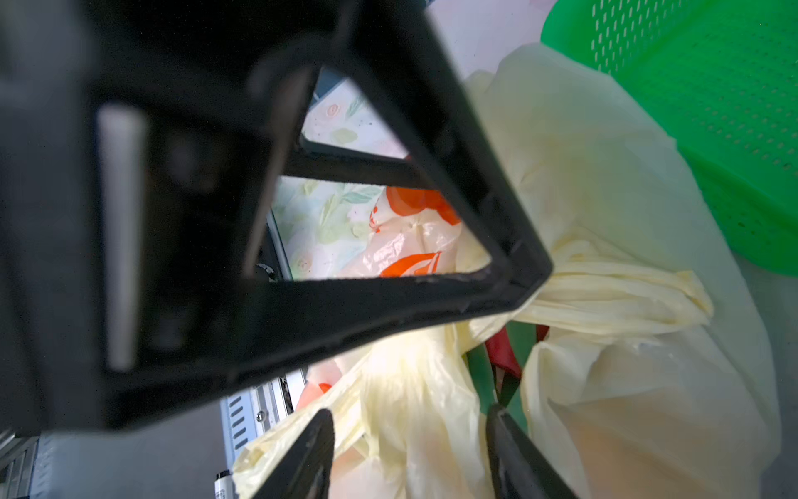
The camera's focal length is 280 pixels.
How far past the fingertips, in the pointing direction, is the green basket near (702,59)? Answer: 23.7 centimetres
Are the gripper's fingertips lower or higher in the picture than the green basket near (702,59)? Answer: lower
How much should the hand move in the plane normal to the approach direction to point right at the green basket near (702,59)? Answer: right: 26.9 centimetres / up: 12.6 centimetres
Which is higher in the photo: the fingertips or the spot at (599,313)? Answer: the spot at (599,313)
